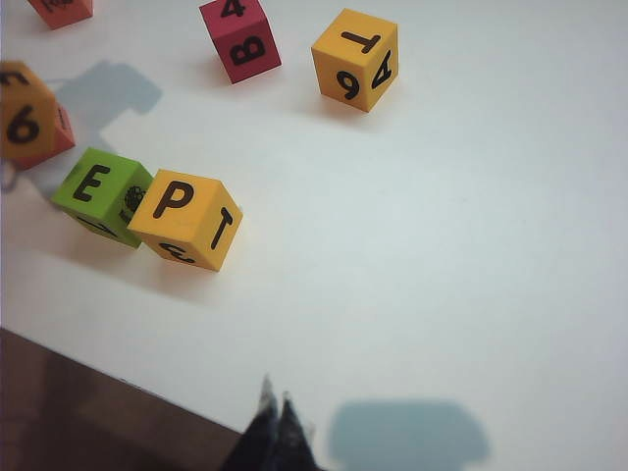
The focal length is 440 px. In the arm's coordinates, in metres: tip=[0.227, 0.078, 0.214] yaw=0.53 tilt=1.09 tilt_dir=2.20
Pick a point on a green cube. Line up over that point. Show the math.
Green cube: at (101, 191)
Going straight down, the gripper lands at: (361, 464)
Gap right in the image ≈ -0.178 m
Gap up in the image ≈ 0.168 m
Image right, in the arm's axes = (cos(yaw), sin(yaw)) = (cos(0.53), sin(0.53)) = (0.863, 0.506)
Image up, in the arm's axes = (-sin(yaw), cos(yaw)) = (-0.506, 0.863)
Move = gap right * image right + gap up * image up = -0.178 * (0.863, 0.506) + 0.168 * (-0.506, 0.863) = (-0.239, 0.055) m
New position = tip + move = (0.227, 0.078) + (-0.239, 0.055) = (-0.012, 0.133) m
Distance to move = sqrt((-0.239)^2 + 0.055^2) = 0.245 m
Lined up before the move (within 0.02 m)? 0.245 >= 0.02, so no
